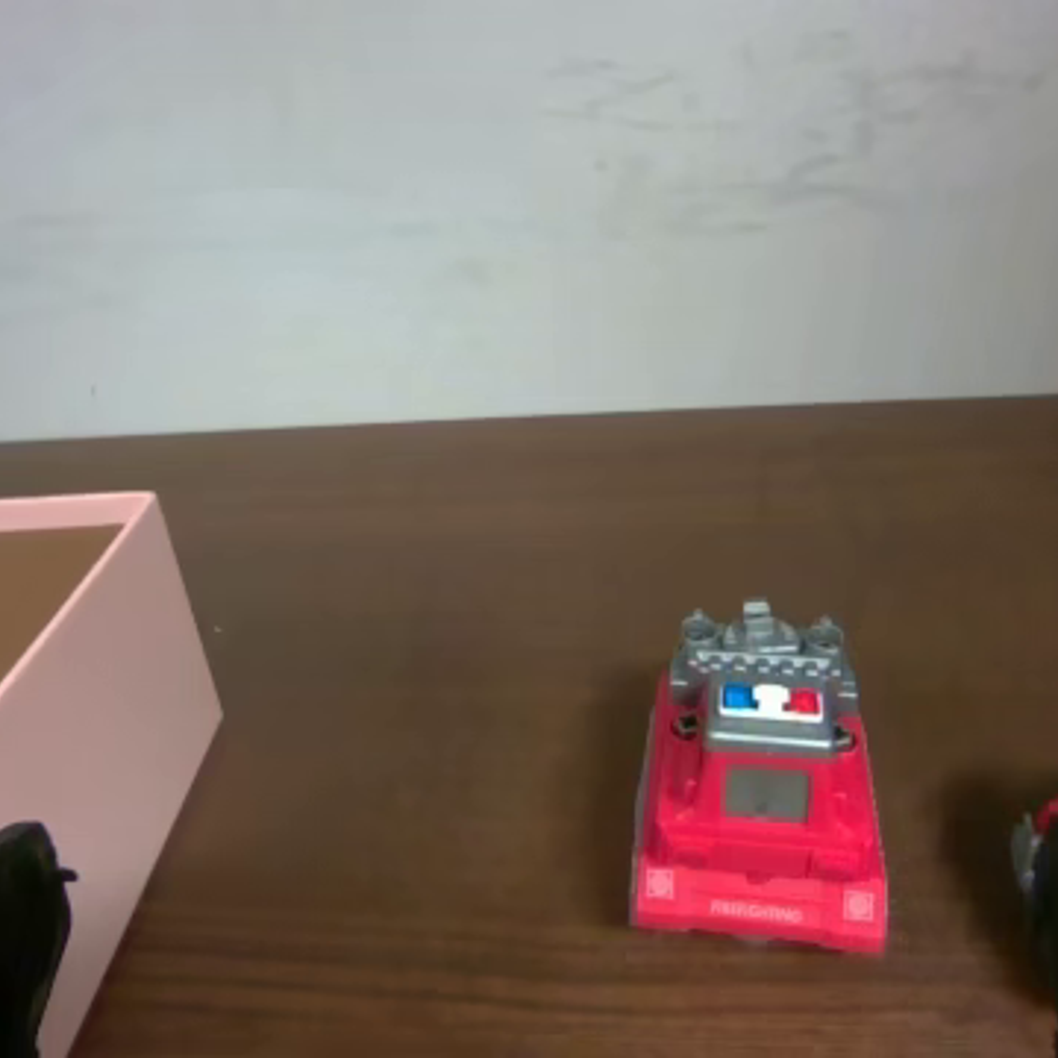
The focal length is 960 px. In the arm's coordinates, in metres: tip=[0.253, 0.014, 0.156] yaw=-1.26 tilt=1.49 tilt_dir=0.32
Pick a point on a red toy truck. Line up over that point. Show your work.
Red toy truck: pixel (756, 865)
Where the gripper would land: below the picture
Gap right in the picture ≈ 0.051 m
Gap up in the picture ≈ 0.111 m
Picture right, in the arm's axes = (cos(yaw), sin(yaw)) = (cos(-1.26), sin(-1.26)) = (0.306, -0.952)
Picture up, in the arm's axes = (-sin(yaw), cos(yaw)) = (0.952, 0.306)
Move = gap right · picture right + gap up · picture up = 0.051 · (0.306, -0.952) + 0.111 · (0.952, 0.306) = (0.121, -0.015) m
New position = tip + move = (0.253, 0.014) + (0.121, -0.015) = (0.374, -0.001) m
Distance to move = √(0.121² + (-0.015)²) = 0.122 m
Lined up to begin with (within 0.02 m)? 0.122 ≥ 0.02, so no
